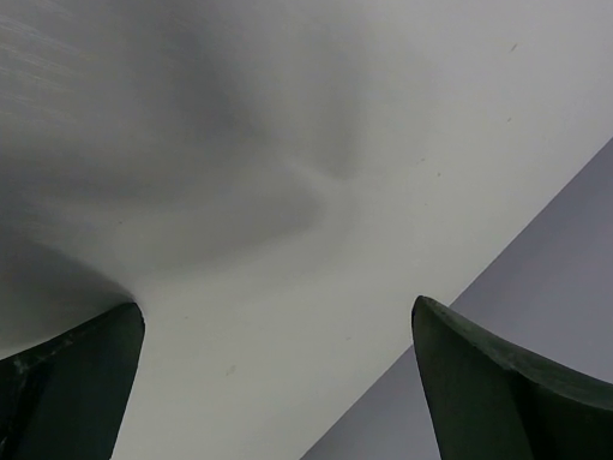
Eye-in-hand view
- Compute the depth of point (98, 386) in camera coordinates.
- 11.2 cm
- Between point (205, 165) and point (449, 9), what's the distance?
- 8.3 cm
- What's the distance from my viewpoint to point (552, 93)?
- 21.4 cm
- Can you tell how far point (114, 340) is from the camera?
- 12.2 cm
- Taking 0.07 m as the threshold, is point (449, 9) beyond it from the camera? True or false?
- true
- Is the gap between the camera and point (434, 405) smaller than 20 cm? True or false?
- true
